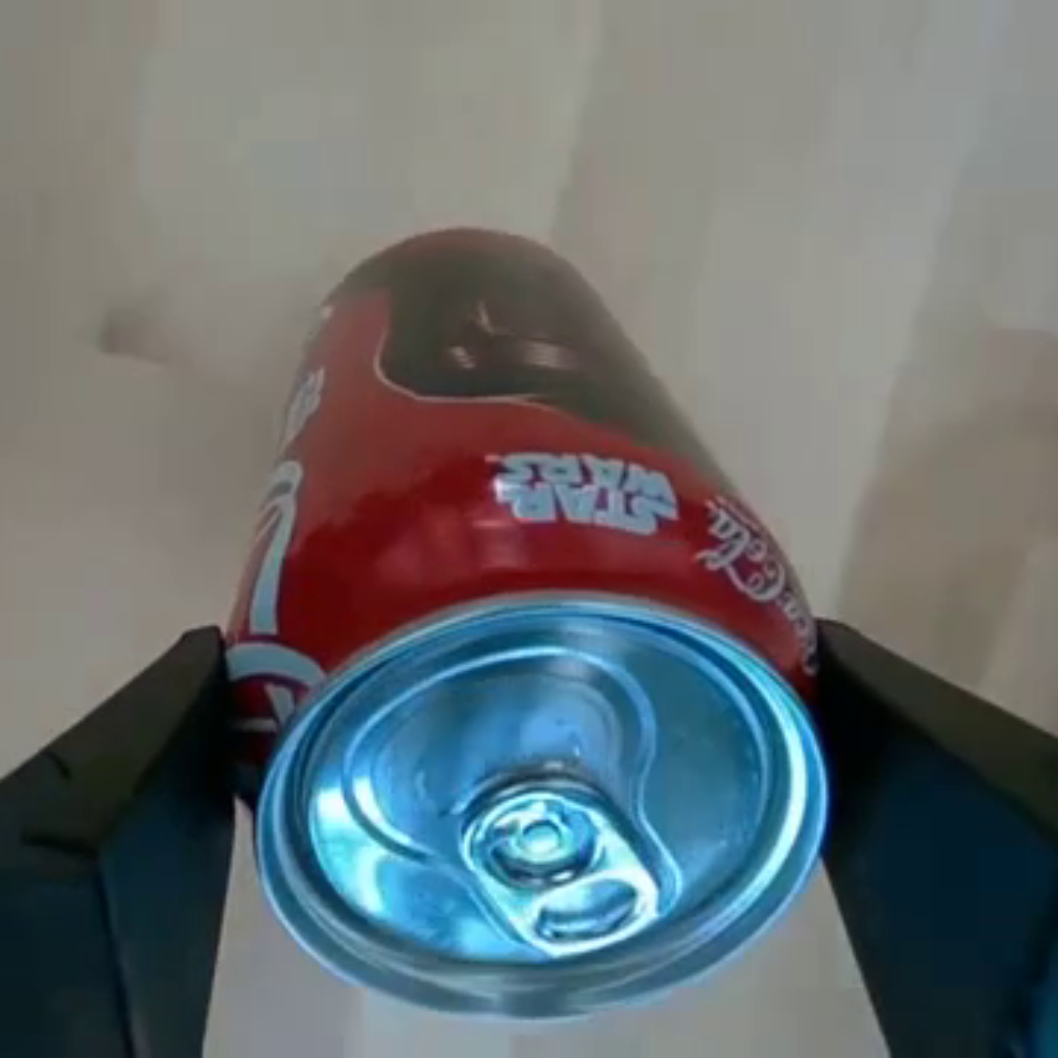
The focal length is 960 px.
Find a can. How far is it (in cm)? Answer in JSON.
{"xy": [521, 642], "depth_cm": 8.4}
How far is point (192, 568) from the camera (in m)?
0.22
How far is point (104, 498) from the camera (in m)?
0.22
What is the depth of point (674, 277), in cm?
22.2
